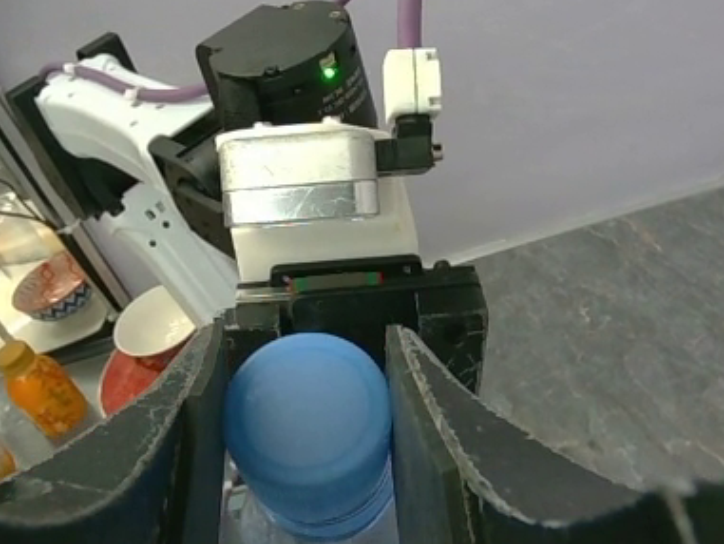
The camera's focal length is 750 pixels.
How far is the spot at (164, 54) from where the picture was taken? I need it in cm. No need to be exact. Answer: 76 cm
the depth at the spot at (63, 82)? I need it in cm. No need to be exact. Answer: 49 cm
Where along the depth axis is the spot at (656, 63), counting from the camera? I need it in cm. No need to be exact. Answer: 82 cm
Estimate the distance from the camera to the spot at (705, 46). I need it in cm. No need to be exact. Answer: 82 cm
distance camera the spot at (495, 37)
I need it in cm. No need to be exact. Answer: 79 cm
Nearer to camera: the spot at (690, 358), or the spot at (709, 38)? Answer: The spot at (690, 358)
